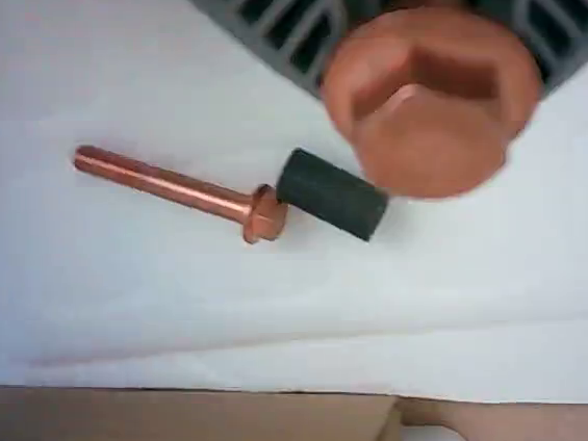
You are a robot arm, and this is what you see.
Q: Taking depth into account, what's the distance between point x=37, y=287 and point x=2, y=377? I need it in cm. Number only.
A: 5.3
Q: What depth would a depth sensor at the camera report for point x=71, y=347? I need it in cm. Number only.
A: 28.5
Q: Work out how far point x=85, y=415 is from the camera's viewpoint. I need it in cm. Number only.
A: 27.4
